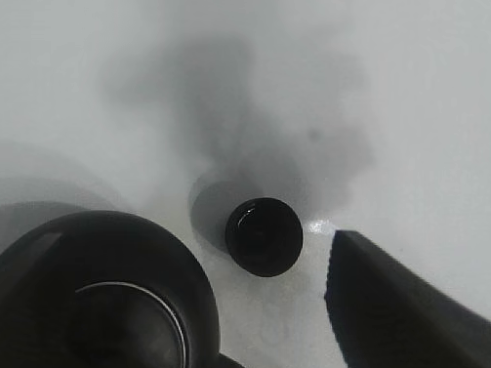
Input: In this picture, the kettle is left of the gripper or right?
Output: left
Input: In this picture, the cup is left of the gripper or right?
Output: right
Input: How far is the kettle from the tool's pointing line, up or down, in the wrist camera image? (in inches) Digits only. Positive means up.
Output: -3.5
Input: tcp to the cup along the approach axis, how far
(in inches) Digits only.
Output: 7.8
